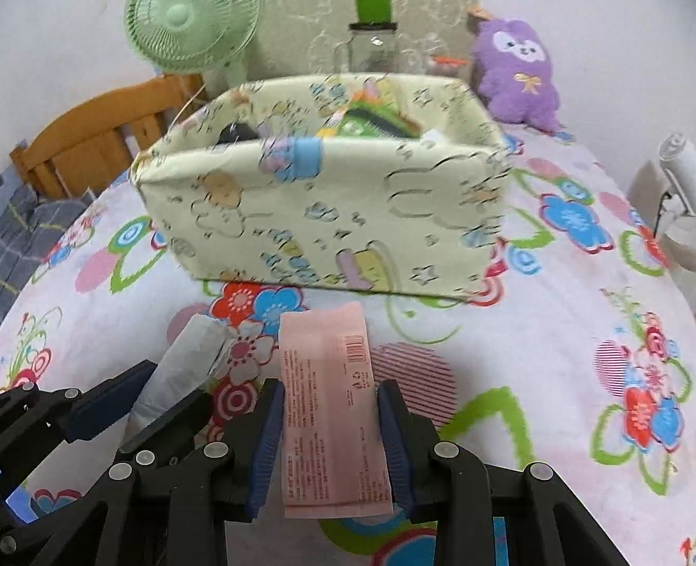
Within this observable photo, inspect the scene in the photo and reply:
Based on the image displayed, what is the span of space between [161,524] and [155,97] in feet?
2.579

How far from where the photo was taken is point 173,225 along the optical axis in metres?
0.161

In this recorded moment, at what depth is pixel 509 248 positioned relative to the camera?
0.214 m

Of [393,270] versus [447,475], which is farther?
[393,270]

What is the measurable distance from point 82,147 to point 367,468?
1062 mm

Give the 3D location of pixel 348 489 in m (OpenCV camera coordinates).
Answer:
(0.001, 0.071, 0.095)

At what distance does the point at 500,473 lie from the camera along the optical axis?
0.221ft

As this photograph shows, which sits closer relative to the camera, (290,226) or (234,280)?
(290,226)

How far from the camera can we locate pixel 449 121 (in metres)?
0.226

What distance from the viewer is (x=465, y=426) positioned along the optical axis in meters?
0.136

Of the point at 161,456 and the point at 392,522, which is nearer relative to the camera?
the point at 161,456

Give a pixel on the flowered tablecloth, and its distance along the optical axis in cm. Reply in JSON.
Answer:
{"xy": [568, 368], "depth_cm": 14.9}

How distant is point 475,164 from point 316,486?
0.135m

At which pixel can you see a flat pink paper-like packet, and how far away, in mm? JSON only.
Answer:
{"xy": [328, 410], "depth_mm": 111}

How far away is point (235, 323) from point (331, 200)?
0.319 ft

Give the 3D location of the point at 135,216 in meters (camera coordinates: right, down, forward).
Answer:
(-0.228, -0.077, 0.290)

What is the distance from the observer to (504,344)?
0.164 m

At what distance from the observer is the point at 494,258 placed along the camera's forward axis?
208 millimetres

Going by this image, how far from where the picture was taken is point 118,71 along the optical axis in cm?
50.7
